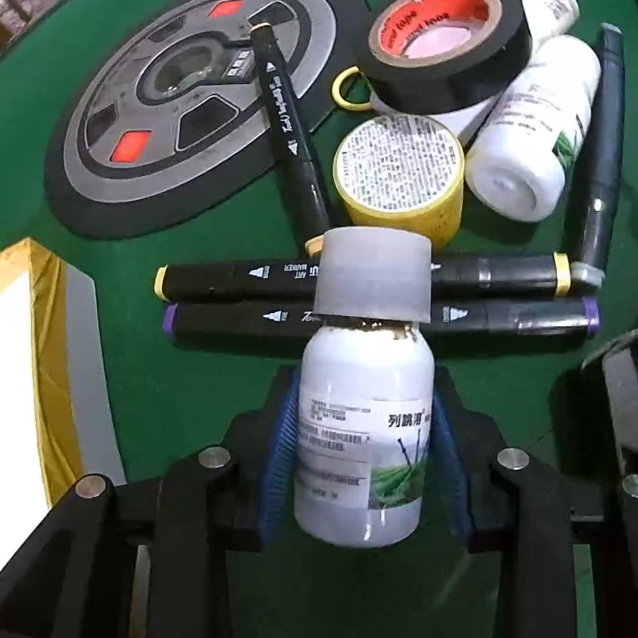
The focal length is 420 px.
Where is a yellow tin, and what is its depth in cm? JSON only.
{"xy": [402, 175], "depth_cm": 11.8}
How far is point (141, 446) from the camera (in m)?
0.132
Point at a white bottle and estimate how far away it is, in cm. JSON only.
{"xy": [361, 378], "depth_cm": 9.2}
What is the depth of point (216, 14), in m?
0.237
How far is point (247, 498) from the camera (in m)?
0.069
